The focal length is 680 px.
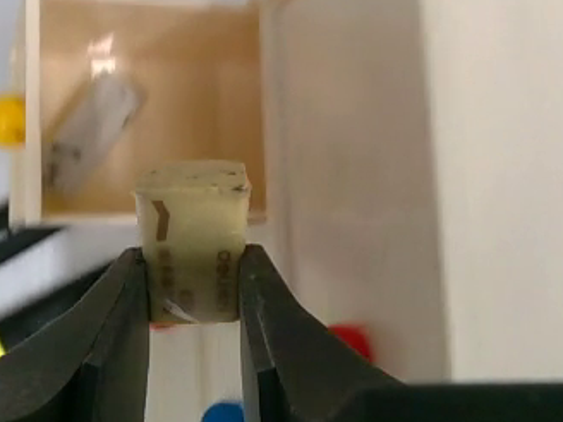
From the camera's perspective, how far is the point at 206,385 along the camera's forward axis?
0.28m

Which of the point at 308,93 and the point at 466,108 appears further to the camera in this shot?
the point at 308,93

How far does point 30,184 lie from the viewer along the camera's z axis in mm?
194

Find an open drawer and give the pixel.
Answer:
(169, 67)

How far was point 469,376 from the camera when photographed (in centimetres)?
15.2

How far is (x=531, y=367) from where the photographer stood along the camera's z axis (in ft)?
0.53

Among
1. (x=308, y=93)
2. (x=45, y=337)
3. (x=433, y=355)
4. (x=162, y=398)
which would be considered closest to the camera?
(x=45, y=337)

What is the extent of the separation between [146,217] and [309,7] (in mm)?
97

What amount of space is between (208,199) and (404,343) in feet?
0.21

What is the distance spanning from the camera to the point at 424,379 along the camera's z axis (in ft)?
0.52

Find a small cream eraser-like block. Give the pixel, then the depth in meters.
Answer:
(196, 208), 0.132 meters

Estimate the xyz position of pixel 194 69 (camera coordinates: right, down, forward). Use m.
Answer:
(-0.037, -0.060, 0.284)

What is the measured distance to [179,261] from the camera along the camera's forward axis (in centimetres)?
13.8

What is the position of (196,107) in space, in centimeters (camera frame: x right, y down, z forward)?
(-3.6, -4.4, 28.4)

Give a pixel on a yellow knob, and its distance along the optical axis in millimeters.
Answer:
(4,119), 220 millimeters

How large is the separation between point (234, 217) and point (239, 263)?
0.01 meters

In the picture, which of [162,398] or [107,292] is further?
[162,398]

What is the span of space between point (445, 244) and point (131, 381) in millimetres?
75

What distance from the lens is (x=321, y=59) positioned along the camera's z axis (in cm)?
19.4

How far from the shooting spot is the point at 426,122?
155 millimetres
